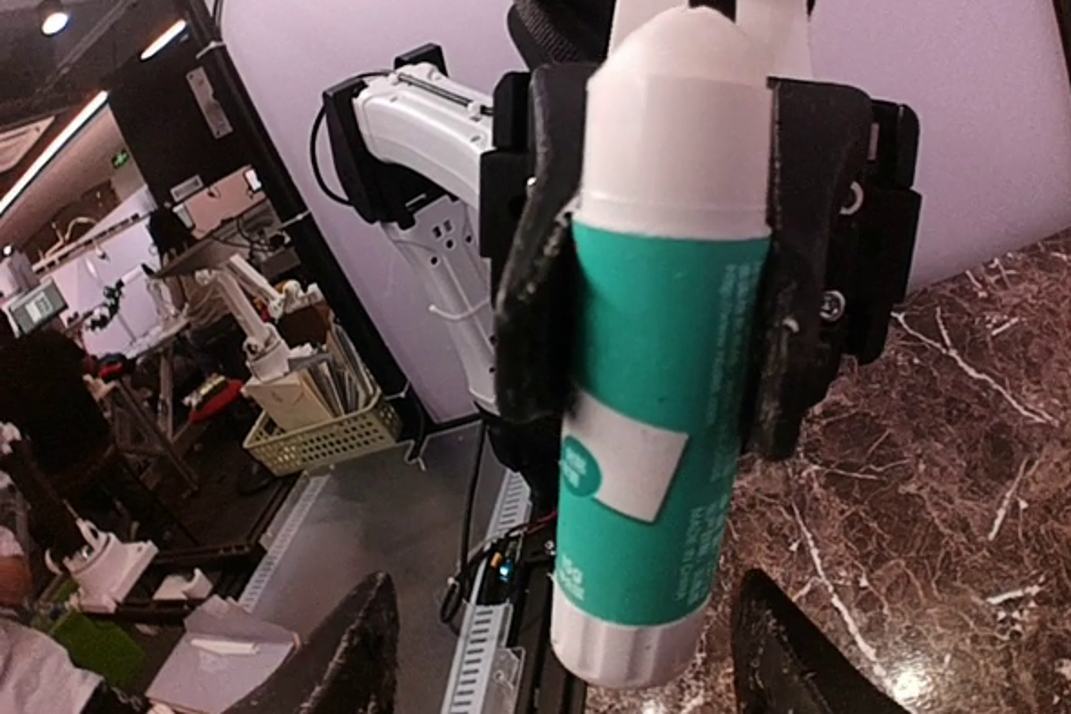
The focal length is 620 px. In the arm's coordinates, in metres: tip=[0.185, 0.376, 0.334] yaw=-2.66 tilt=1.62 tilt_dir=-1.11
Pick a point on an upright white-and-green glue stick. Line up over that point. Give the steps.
Upright white-and-green glue stick: pixel (664, 343)
Going straight down, the gripper lands: below the image
Error right in the image ≈ 0.030 m
Error up in the image ≈ -0.011 m (measured parallel to the ground, though from here the point appears above the landing spot)
Image right, in the arm's axes = (cos(yaw), sin(yaw)) = (cos(-2.66), sin(-2.66)) = (-0.886, -0.463)
Image up, in the arm's axes = (-sin(yaw), cos(yaw)) = (0.463, -0.886)
Move = error right × image right + error up × image up = 0.030 × (-0.886, -0.463) + (-0.011) × (0.463, -0.886) = (-0.032, -0.004) m
New position = tip + move = (0.185, 0.376) + (-0.032, -0.004) = (0.153, 0.372) m
Distance to move = √((-0.032)² + (-0.004)²) = 0.032 m
Lined up before the move (within 0.02 m)? 0.032 ≥ 0.02, so no
